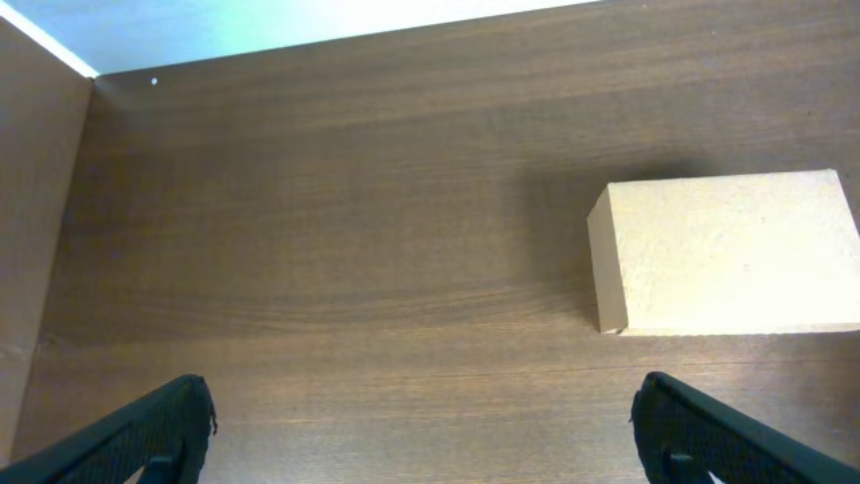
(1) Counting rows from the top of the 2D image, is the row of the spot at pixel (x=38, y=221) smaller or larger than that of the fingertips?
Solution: Smaller.
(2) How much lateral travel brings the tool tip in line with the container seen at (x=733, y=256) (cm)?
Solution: Right by 26.0 cm.
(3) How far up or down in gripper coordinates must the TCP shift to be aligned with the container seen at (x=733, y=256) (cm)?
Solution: Down by 10.2 cm.
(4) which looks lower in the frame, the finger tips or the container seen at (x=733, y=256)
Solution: The finger tips.
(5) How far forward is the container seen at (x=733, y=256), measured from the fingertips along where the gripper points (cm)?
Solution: Around 26.0 cm.
